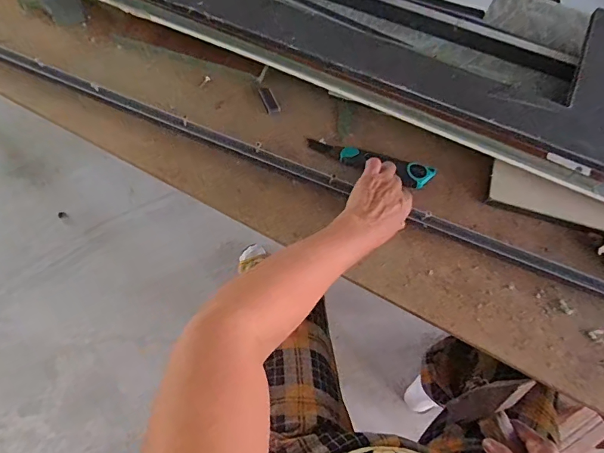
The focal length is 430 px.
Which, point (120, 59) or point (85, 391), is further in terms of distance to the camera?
point (85, 391)

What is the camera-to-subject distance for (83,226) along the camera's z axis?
1.154 meters

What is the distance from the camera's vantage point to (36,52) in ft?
2.248

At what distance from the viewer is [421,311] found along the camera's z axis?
1.814 feet

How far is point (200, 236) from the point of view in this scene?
4.029ft

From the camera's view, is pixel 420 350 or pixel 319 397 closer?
pixel 319 397

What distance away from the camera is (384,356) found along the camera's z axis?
1.040 metres

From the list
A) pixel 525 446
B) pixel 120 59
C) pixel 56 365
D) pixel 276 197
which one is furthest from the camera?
pixel 56 365

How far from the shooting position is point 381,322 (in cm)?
104.3

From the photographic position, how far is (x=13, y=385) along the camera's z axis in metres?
1.016

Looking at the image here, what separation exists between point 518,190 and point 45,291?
1102mm

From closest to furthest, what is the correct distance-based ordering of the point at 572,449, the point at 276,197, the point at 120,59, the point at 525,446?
1. the point at 525,446
2. the point at 276,197
3. the point at 120,59
4. the point at 572,449

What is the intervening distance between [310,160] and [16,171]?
955mm

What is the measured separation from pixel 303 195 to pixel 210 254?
68.4 cm

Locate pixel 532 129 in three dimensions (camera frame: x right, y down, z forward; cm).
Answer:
(32.1, -13.6, 59.3)

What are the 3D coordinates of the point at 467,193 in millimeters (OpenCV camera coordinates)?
(237, -47, 610)

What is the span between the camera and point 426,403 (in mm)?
926

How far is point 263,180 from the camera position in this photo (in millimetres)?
619

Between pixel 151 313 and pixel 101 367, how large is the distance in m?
0.173

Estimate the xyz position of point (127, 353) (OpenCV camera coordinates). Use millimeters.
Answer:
(-454, 331, 1106)

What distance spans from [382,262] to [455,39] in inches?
15.00

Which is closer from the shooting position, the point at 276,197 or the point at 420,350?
the point at 276,197

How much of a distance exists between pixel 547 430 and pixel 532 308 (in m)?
0.151
